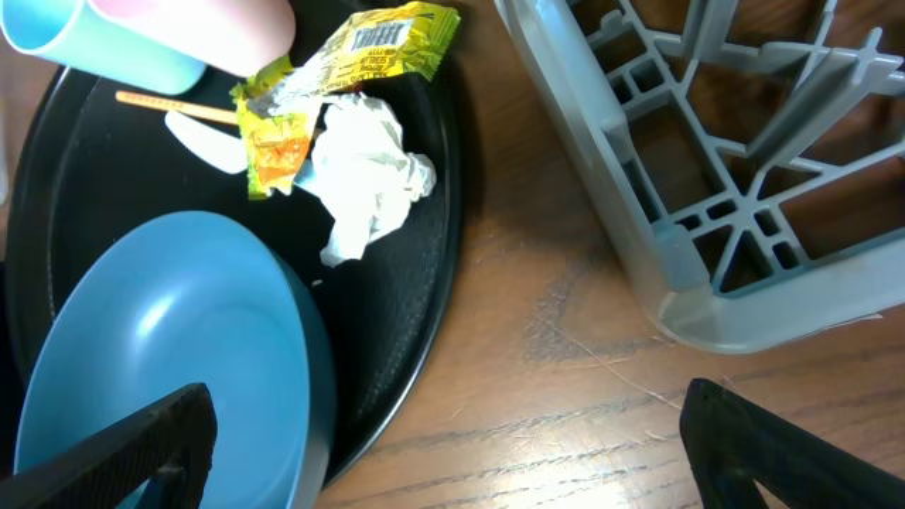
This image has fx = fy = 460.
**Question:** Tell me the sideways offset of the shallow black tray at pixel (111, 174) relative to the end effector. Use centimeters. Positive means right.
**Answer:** -24.5

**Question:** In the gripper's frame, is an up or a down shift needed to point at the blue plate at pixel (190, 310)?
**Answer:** down

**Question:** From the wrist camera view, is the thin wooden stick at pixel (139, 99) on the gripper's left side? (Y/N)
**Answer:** Y

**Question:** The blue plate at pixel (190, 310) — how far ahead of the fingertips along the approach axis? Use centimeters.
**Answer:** 16.5

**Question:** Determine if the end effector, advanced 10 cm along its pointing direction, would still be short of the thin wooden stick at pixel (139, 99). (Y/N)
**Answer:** Y

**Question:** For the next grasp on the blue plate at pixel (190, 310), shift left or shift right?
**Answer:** left

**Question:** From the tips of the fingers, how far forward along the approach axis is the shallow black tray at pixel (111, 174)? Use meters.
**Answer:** 0.248

